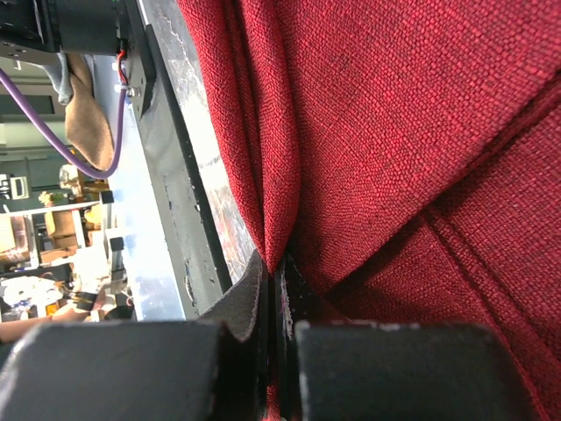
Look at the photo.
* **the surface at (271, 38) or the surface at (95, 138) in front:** surface at (271, 38)
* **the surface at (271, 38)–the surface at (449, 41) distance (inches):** 2
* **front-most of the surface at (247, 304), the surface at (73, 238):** surface at (247, 304)
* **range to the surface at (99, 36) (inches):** 13
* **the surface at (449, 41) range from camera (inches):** 3
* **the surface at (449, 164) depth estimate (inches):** 3
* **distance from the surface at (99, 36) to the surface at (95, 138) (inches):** 13
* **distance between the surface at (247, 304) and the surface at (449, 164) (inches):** 2
